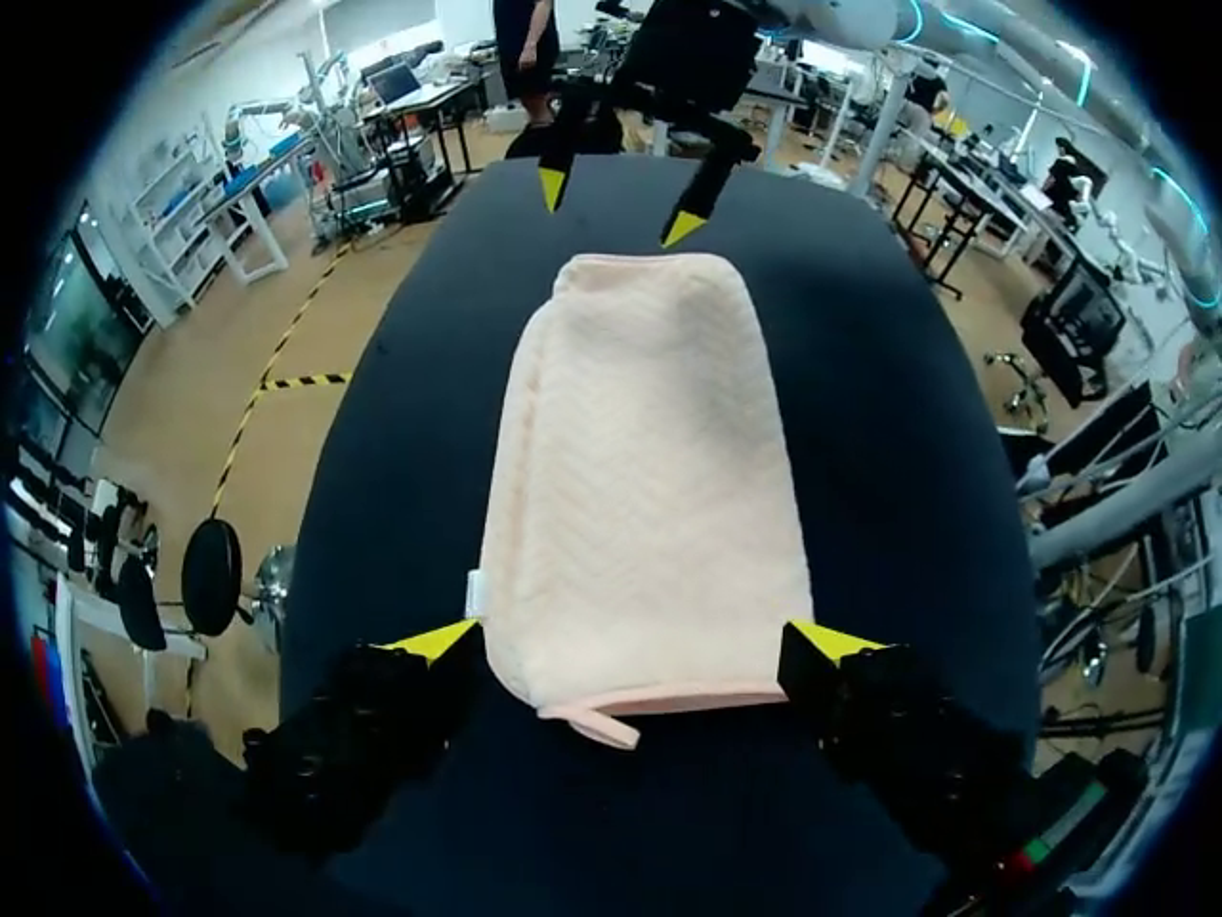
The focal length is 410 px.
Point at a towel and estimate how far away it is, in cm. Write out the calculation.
Pixel: (640, 478)
Endpoints: (488, 521), (789, 471)
Span in the image = √((789 − 488)² + (521 − 471)²) = 305 px
Physical span ≈ 19.7 cm
Distance = focal length × physical span ÷ span in the image = 410 × 19.7 ÷ 305 = 26.5 cm
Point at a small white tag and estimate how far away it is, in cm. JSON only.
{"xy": [472, 591], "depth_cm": 22.9}
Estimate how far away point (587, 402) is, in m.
0.265
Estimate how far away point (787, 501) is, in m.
0.245
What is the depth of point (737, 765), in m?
0.196
